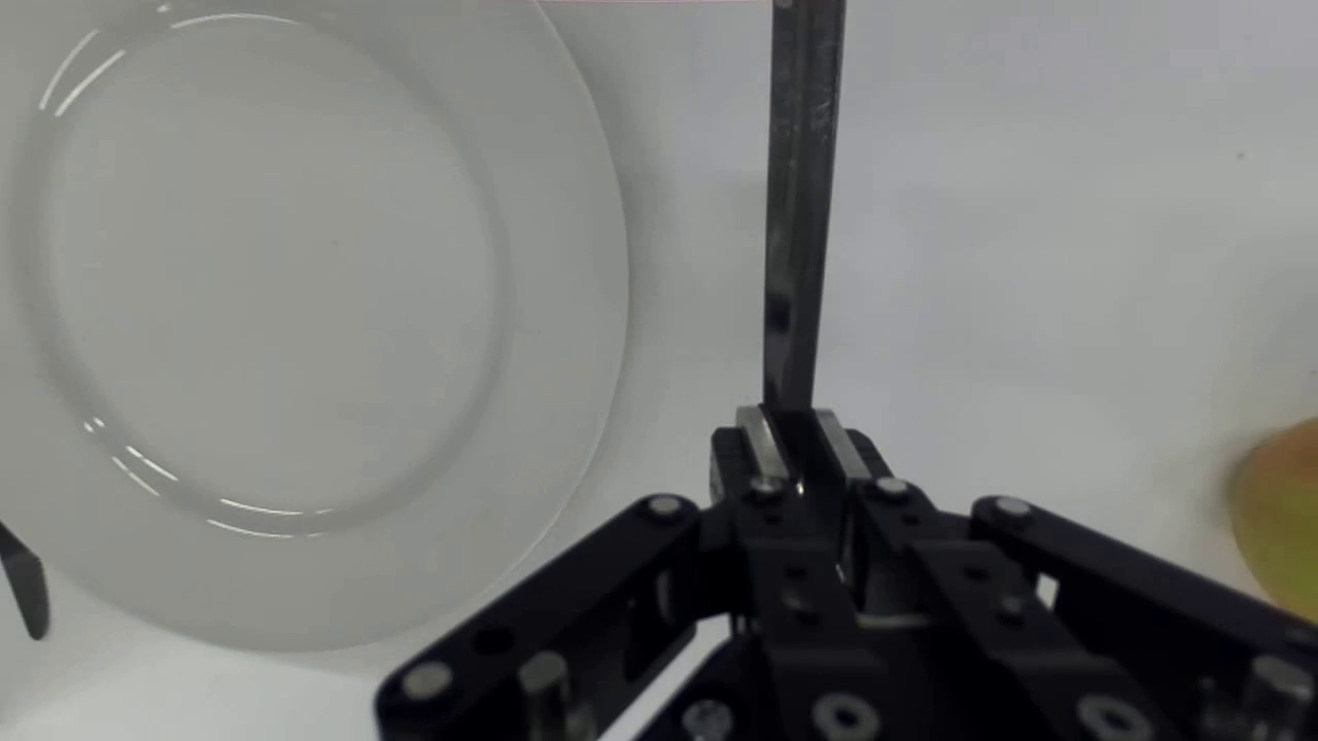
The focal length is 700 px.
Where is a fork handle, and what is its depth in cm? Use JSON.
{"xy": [800, 184], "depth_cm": 15.5}
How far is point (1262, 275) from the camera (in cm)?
19.9
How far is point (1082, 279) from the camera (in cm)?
20.7
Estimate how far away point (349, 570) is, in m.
0.246
